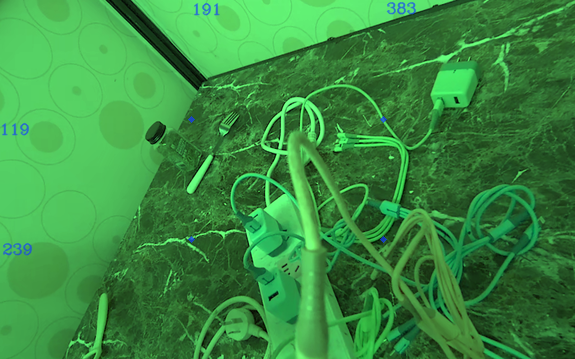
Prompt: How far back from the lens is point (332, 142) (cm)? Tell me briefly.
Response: 51.1cm or so.

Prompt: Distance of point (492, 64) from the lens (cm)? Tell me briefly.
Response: 42.3cm from the camera.

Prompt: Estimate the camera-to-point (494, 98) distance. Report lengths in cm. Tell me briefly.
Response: I'd say 39.9cm.

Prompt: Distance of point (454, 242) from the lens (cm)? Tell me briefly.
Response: 33.7cm.

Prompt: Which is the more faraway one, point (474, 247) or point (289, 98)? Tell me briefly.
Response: Point (289, 98) is more distant.

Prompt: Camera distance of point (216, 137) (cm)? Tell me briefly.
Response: That's 71.0cm.

